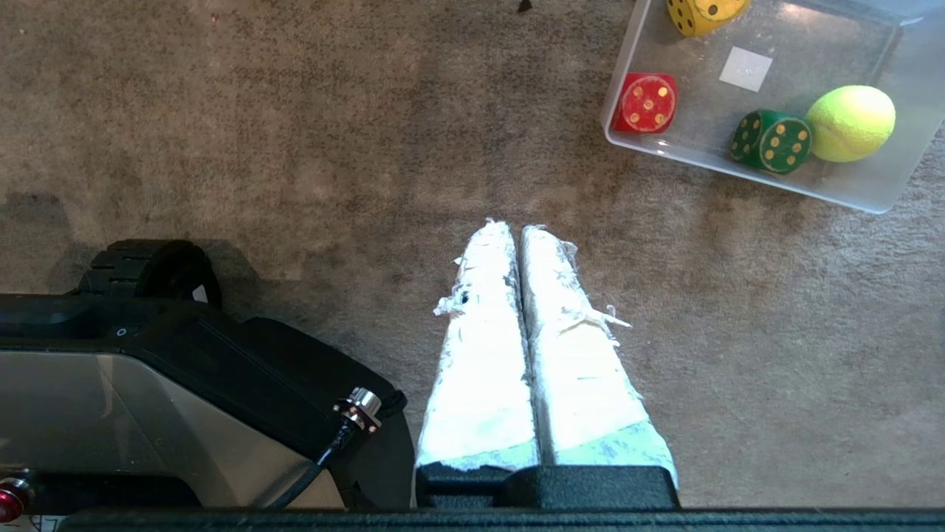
From this photo, how wide is the red die at (644, 113), in metres? Tell me briefly. Answer: roughly 0.050 m
What depth does the camera see the green die at (772, 137) at, in metres? Tell me briefly. Answer: 0.413 m, roughly.
dist the red die at (644, 113) to the tennis ball at (851, 117), in metres? Tell me briefly. Answer: That's roughly 0.174 m.
